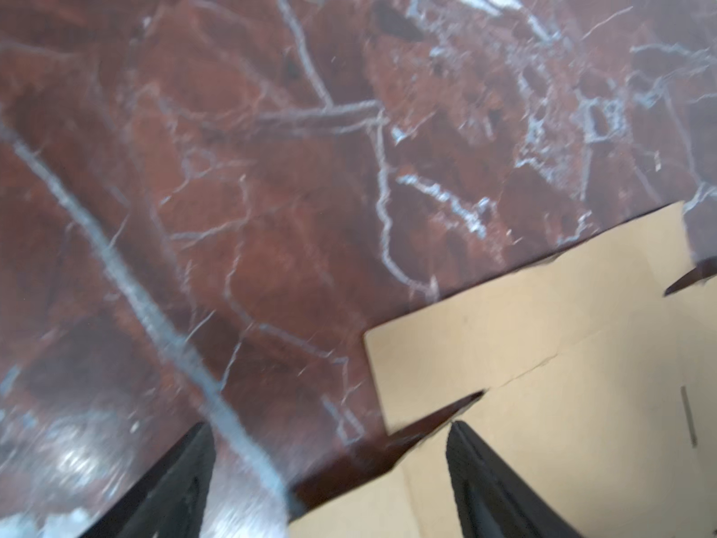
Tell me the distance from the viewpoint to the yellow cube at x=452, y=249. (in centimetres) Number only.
no yellow cube in this image
Give the pixel coordinates of the paper box.
x=554, y=326
